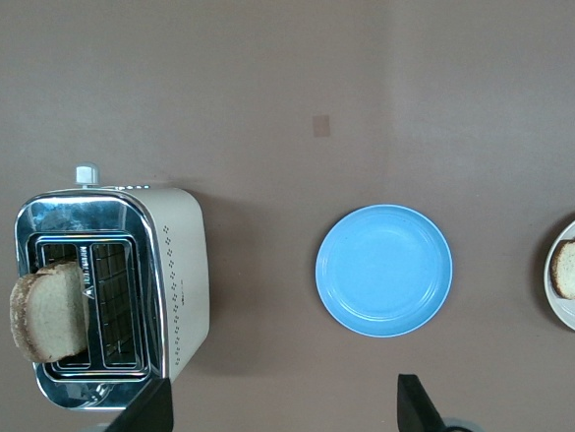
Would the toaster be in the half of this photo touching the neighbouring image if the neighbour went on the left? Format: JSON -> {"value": "yes"}
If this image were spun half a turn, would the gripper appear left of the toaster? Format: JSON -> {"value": "yes"}
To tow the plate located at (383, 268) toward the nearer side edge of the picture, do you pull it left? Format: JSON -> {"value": "no"}
